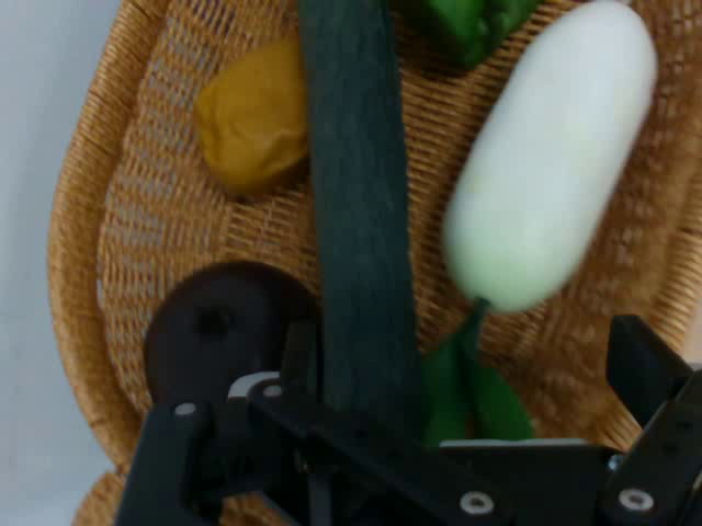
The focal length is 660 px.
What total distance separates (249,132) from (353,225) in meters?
0.072

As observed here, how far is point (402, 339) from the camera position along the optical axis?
246mm

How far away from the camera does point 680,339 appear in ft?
0.811

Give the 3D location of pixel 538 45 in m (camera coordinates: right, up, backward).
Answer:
(0.078, 0.091, -0.279)

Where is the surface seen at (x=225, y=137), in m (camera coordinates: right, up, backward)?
(-0.054, 0.053, -0.284)

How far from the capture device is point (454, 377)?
294 mm

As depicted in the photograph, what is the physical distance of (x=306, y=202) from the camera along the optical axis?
1.101 feet

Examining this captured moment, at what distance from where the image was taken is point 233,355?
26.1 centimetres

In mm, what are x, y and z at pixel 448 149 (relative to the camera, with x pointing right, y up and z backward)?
(47, 55, -321)

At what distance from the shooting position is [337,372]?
241mm

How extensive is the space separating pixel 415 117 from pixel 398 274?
11.3cm

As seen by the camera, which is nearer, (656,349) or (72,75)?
(656,349)

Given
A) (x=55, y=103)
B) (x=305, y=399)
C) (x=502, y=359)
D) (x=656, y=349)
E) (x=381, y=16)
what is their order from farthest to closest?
(x=55, y=103), (x=502, y=359), (x=381, y=16), (x=656, y=349), (x=305, y=399)

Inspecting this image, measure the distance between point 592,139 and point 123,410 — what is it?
23.4 cm

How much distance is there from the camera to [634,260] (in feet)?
0.899

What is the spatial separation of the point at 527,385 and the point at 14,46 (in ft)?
1.104

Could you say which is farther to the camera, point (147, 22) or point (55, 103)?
point (55, 103)

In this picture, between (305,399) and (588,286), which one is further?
(588,286)

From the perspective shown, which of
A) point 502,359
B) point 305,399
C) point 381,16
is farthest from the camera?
point 502,359

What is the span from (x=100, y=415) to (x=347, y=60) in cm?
18.6

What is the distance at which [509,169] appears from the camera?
265mm

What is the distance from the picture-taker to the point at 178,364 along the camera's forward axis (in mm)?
266

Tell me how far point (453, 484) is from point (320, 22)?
19.9cm
